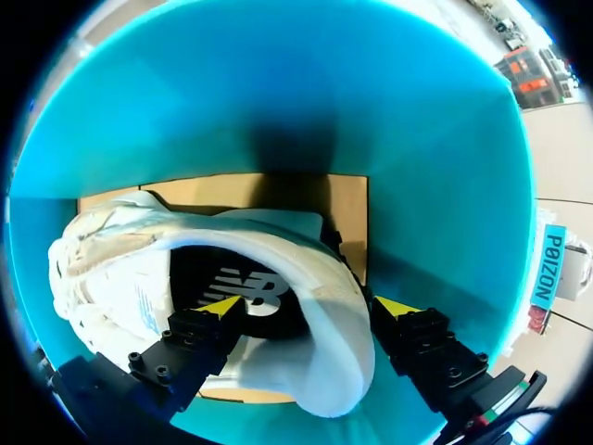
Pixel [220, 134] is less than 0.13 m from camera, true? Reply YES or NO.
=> YES
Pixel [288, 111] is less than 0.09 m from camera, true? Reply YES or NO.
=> YES
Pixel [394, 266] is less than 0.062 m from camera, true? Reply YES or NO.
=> NO
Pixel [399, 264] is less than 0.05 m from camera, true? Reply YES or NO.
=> NO
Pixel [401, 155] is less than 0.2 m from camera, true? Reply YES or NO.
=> YES
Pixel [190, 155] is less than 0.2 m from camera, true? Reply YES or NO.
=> YES
